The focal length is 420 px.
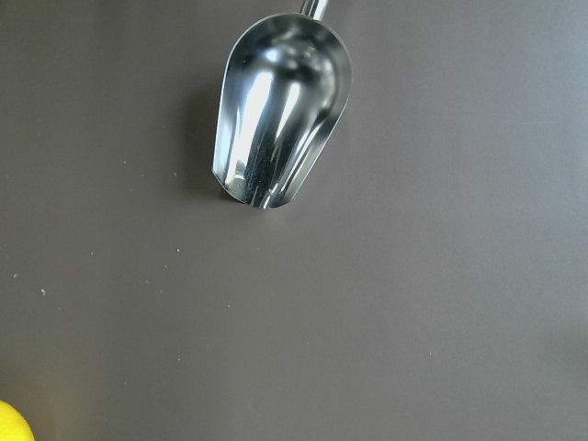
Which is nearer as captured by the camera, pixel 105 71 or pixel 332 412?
pixel 332 412

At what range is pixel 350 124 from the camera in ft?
1.188

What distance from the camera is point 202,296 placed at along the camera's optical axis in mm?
345

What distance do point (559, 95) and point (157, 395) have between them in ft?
1.374

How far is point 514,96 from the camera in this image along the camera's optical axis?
365mm

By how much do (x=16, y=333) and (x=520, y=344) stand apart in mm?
407

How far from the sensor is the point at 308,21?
321mm

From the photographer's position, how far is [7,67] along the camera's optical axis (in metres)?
0.367

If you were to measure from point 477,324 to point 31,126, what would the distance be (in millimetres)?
407

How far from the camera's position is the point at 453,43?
1.217 ft

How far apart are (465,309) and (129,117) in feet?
1.059

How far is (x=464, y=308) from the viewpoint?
1.132 ft

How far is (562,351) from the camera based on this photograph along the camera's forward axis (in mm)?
341

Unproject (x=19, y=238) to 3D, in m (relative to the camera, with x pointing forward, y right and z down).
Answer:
(0.350, -0.227, 0.016)

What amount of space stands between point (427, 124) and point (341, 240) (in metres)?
0.124

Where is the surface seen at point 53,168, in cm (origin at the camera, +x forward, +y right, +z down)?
(35.7, -20.3, -4.3)

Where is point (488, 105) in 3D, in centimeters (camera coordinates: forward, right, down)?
(36.5, 16.6, -9.8)

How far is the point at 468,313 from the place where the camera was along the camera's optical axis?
0.344 meters

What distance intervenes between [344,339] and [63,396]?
22.7 cm

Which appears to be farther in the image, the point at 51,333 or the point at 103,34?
the point at 103,34
